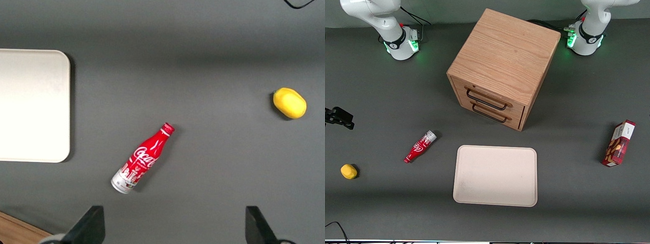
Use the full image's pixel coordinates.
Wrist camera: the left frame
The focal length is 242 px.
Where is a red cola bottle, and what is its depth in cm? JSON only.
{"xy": [142, 159], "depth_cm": 53.9}
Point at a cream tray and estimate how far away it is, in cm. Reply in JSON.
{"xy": [25, 106], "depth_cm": 58.3}
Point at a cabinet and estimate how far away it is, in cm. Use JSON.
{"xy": [9, 234], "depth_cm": 54.4}
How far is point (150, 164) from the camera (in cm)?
54.9
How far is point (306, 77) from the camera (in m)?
0.573
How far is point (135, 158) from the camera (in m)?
0.543
